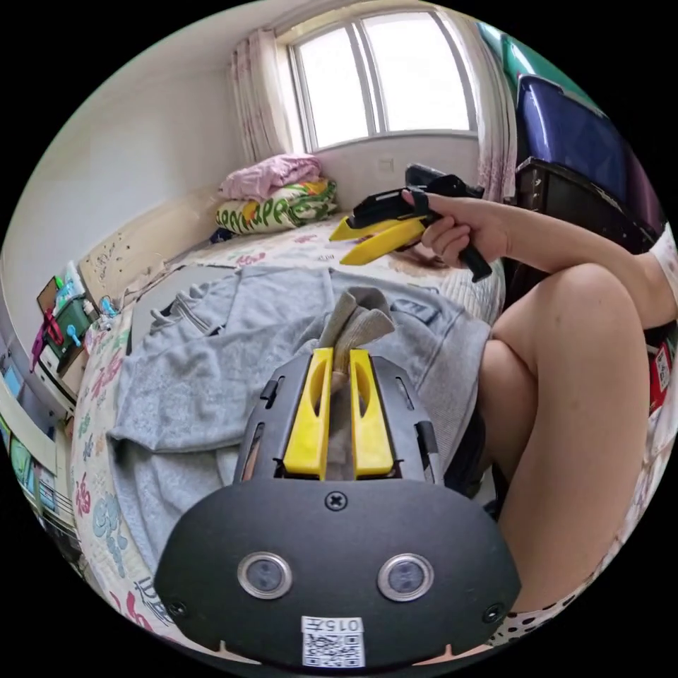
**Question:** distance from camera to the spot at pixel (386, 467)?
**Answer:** 6.0 cm

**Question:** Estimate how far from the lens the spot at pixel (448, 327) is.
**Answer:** 26.8 cm

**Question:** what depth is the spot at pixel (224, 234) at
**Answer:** 139.6 cm

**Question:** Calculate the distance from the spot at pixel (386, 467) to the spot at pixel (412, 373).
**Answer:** 17.4 cm

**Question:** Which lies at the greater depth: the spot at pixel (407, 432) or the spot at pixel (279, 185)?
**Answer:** The spot at pixel (279, 185)

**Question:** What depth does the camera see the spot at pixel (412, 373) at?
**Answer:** 22.1 cm

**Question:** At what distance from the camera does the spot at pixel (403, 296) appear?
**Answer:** 35.4 cm

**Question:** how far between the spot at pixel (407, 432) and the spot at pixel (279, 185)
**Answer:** 147.5 cm

